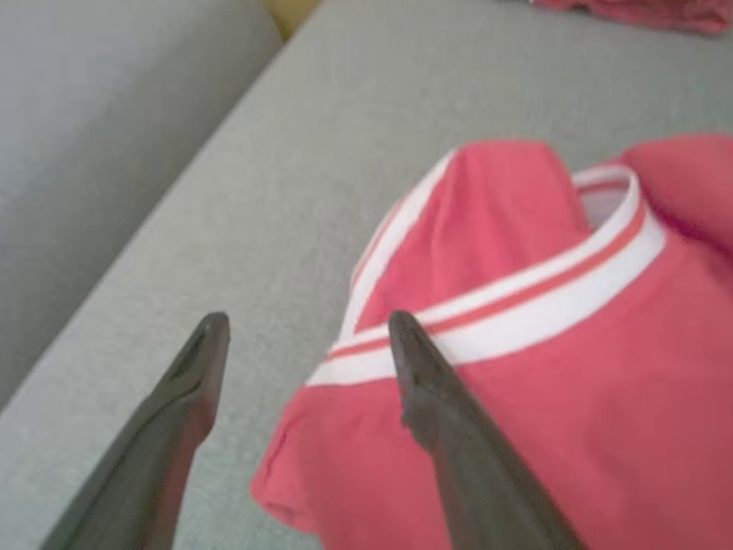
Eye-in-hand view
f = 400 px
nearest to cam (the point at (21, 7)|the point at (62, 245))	The point at (62, 245).
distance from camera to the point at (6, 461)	14.6cm.
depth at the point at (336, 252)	18.4cm.
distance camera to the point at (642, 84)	24.2cm.
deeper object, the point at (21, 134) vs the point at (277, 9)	The point at (277, 9).
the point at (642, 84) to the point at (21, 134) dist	42.1cm.
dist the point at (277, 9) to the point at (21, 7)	27.9cm.
